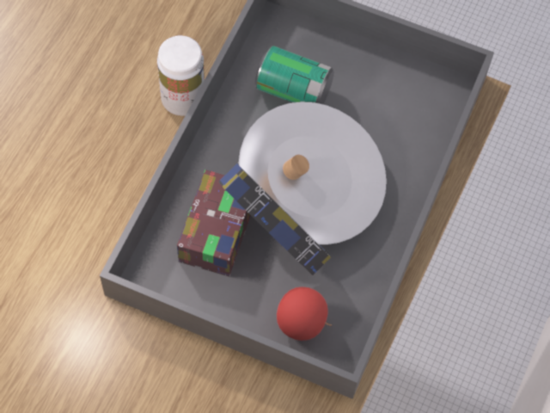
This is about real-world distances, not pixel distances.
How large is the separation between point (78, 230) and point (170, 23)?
0.404m

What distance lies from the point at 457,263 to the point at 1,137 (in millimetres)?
1195

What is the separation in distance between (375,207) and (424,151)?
0.471 ft

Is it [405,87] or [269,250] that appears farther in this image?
[405,87]

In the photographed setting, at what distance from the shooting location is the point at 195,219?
1833 mm

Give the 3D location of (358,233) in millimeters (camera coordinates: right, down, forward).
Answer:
(127, 41, 1866)

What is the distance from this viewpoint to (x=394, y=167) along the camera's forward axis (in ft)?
6.405

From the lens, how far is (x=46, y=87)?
6.573ft

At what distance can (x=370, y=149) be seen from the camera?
1928 millimetres

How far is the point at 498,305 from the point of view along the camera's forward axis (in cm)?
272.7

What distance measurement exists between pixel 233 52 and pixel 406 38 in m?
0.285

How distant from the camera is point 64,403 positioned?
176.9cm

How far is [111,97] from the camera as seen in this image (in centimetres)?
199.8

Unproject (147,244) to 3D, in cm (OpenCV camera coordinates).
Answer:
(-19.5, 5.8, 188.1)

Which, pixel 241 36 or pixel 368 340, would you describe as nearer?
pixel 368 340

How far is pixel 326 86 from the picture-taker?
6.401 ft

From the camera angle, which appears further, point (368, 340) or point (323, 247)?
point (323, 247)

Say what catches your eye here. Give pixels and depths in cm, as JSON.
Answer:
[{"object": "can", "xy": [293, 77], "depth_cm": 194.0}]
